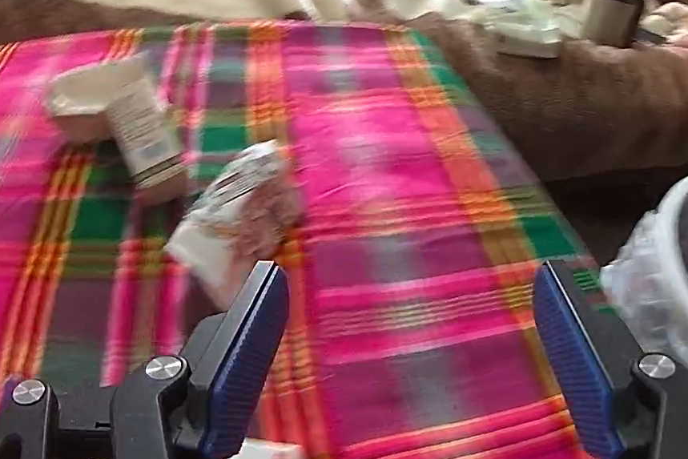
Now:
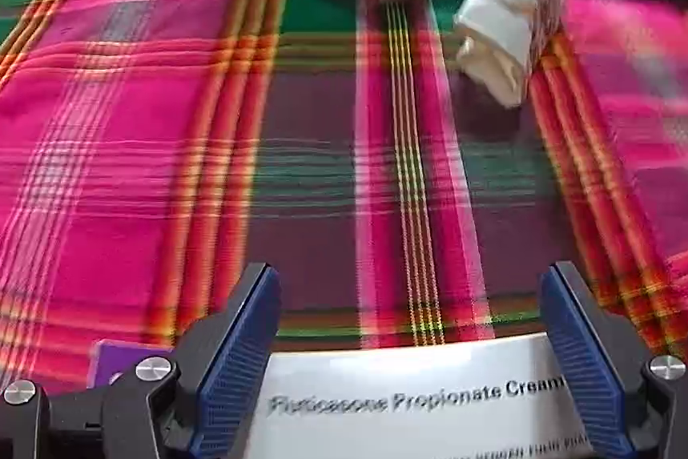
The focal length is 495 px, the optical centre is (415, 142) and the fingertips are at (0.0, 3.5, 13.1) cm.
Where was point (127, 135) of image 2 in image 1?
out of view
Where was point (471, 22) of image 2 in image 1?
[178, 246]
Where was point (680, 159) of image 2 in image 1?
[386, 349]
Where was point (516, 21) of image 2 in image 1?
[215, 242]
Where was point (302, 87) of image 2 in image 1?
[79, 292]
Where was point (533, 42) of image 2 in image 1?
[248, 250]
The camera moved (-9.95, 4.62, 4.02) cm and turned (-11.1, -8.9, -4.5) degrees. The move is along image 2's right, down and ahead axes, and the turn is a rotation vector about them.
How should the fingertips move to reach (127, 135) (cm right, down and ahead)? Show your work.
In image 1: out of view, so can't triangulate
Depth by eye ≈ 17.4 cm
Right of the camera ≈ -11.5 cm
Down from the camera ≈ -0.3 cm
From the fingertips = (right, down, depth) − fingertips = (-11.5, -0.3, 17.4) − (0.0, 3.5, 13.1) = (-11.5, -3.8, 4.3) cm
If I closed now, would that point be between the fingertips? no
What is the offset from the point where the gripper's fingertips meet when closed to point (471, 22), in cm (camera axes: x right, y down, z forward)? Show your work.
In image 1: (178, 246)
Lens distortion: too large to triangulate
Depth by eye ≈ 18.5 cm
Right of the camera = (x − centre x) × depth / focal length = (471 − 415) × 18.5 / 495 = 2.1 cm
Down from the camera = (y − centre y) × depth / focal length = (22 − 142) × 18.5 / 495 = -4.5 cm
From the fingertips = (right, down, depth) − fingertips = (2.1, -4.5, 18.5) − (0.0, 3.5, 13.1) = (2.1, -8.0, 5.4) cm
If I closed now, would that point be between the fingertips? no
